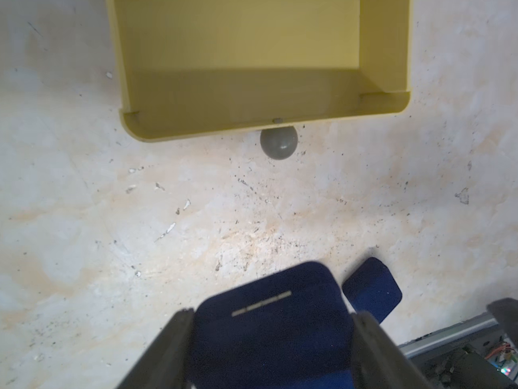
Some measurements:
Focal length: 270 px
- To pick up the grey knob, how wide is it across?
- It's about 27 millimeters across.
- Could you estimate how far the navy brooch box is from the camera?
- Roughly 84 millimeters from the viewpoint.
